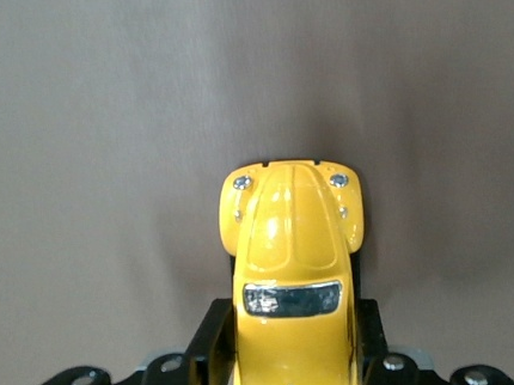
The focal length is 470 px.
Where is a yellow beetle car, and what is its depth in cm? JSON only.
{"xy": [291, 215], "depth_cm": 13.9}
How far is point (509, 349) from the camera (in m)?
0.175
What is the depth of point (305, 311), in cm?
13.7
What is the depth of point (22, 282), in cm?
16.4
